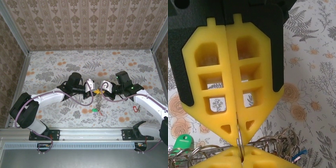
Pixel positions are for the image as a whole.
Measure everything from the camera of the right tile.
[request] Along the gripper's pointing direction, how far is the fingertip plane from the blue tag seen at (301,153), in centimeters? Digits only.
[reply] 10.7
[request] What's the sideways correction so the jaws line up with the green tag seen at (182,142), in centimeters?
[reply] left 8.3
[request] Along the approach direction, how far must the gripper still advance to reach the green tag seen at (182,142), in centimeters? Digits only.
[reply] 10.3
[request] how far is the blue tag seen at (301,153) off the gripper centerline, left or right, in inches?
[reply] right 3.8
